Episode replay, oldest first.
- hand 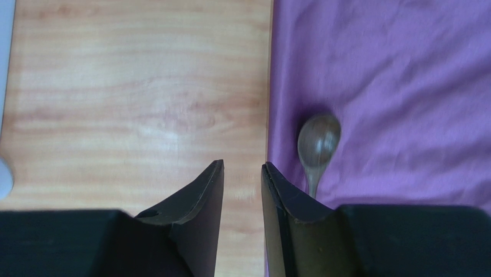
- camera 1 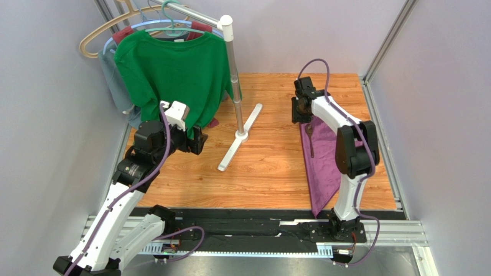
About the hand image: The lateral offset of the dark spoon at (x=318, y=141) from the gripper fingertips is 5.8 centimetres right.
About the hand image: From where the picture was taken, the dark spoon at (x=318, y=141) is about 18.8 centimetres away.
